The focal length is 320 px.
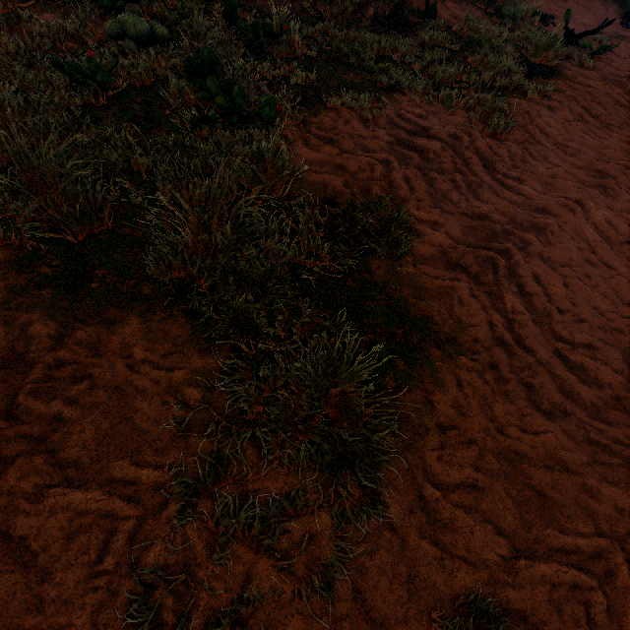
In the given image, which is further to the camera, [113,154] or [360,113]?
[360,113]

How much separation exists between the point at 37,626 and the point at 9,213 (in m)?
2.19

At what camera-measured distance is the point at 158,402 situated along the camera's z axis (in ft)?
5.07

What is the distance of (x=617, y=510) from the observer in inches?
61.4

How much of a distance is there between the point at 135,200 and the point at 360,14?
17.4 feet

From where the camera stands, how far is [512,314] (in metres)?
2.16

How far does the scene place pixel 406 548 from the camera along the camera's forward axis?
4.44 ft

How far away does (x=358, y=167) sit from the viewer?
2.93 meters

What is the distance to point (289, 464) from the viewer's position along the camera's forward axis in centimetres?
146

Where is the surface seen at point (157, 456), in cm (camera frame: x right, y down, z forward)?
(-71, 63, 141)

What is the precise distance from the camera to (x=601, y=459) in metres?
1.70

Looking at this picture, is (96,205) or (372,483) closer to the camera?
(372,483)

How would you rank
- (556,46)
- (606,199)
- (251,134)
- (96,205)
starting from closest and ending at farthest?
(96,205) < (251,134) < (606,199) < (556,46)

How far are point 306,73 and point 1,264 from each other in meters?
3.84

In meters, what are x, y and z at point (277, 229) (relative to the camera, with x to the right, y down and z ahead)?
(-0.27, -0.60, 2.22)

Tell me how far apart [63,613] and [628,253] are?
4.31 meters

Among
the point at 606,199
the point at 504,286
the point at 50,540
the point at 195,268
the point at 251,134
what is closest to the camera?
the point at 50,540

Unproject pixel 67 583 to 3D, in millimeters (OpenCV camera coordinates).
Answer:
(-893, 968, 1137)

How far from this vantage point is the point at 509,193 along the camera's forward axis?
3033 millimetres

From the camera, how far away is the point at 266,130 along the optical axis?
305 centimetres

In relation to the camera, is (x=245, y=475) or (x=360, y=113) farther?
(x=360, y=113)

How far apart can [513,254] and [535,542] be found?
1.97 m

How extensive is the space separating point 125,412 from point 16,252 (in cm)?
131
